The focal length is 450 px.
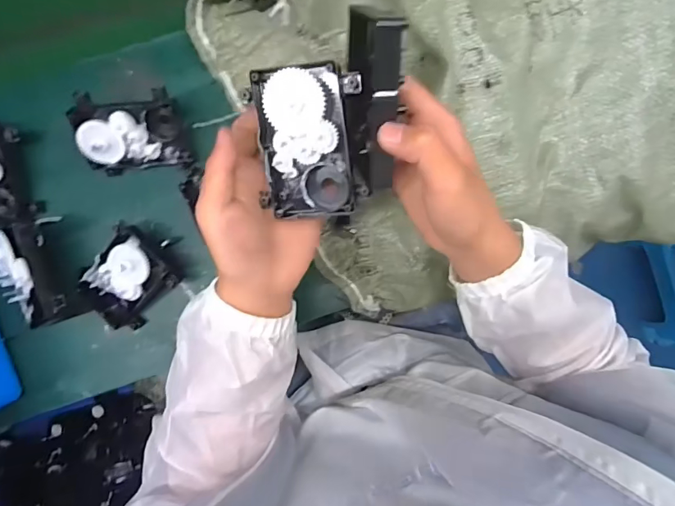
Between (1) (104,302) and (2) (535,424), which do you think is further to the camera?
(1) (104,302)

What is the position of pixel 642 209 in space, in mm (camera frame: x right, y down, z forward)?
(301, -42, 414)

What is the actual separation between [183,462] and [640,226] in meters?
0.48

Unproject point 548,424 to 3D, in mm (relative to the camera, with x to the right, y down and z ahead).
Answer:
(142, 116, 281)

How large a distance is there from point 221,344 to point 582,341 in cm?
29.7

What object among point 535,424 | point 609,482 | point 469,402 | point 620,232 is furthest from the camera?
point 620,232

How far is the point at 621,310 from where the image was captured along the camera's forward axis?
3.797ft

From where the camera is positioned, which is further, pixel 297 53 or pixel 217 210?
pixel 297 53

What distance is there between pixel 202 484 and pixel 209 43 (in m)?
0.43

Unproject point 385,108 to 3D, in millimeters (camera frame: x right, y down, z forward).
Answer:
(31, -87, 273)

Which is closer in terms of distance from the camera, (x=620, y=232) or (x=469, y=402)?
(x=469, y=402)

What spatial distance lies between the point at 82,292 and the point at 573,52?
1.775ft

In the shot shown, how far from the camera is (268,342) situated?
0.35m

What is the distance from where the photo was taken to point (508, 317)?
13.15 inches

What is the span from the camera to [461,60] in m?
0.38

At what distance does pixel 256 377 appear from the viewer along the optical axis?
0.34 meters

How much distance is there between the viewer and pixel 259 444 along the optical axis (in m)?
0.39

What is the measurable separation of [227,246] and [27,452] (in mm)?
1147

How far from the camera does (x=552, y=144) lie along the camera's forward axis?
16.58 inches

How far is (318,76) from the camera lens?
0.987 feet

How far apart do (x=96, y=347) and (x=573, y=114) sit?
0.55 meters

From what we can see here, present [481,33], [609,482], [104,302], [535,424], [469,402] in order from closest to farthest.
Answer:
[609,482], [535,424], [469,402], [481,33], [104,302]

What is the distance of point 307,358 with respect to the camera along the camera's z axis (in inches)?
22.11
